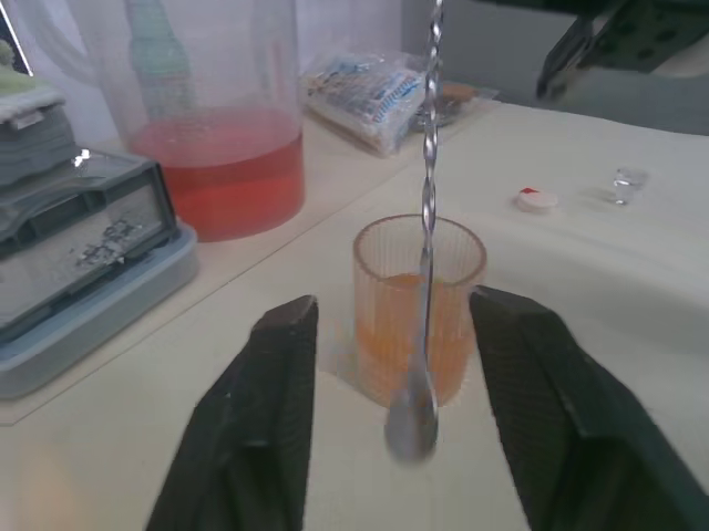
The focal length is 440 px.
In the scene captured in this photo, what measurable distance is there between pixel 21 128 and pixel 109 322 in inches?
5.33

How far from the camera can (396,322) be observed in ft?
0.700

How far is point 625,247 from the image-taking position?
14.56 inches

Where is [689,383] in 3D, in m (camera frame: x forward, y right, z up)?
(0.255, 0.203, -0.070)

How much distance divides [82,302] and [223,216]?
0.134 meters

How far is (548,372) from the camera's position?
6.4cm

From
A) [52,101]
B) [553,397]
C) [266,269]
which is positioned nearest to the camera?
[553,397]

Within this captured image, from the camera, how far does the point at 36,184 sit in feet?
0.953

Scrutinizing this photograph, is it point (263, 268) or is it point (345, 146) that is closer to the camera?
point (263, 268)

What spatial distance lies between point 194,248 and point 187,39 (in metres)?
0.151

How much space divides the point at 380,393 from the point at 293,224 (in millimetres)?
222

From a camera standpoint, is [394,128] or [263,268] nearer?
[263,268]

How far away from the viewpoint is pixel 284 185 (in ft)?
1.329

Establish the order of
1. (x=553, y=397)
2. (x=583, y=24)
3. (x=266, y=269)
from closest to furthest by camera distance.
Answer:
(x=553, y=397) < (x=583, y=24) < (x=266, y=269)

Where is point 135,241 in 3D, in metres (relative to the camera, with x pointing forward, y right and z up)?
(0.323, -0.158, 0.018)

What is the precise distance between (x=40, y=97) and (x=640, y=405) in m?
0.354

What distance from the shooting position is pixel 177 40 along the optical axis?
0.300m

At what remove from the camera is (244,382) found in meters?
0.064

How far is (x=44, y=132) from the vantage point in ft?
0.969

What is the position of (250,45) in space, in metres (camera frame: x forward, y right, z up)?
(0.326, -0.074, 0.165)

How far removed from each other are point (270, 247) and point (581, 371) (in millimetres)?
348

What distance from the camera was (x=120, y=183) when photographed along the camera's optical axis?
30.0 centimetres

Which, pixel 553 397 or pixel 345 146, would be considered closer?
pixel 553 397
